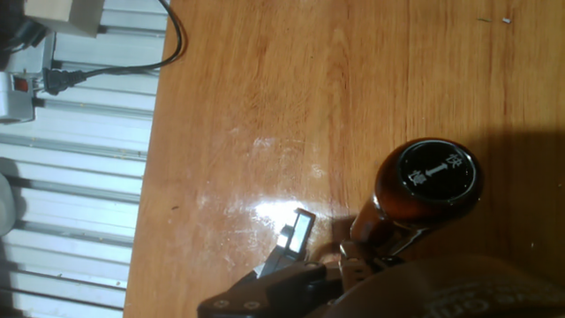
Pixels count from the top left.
Tell me the width of the black cap in the real world. In cm, please. 3.4 cm
Where along the depth axis is the black cap, counting from the camera (cm)? 17.4 cm
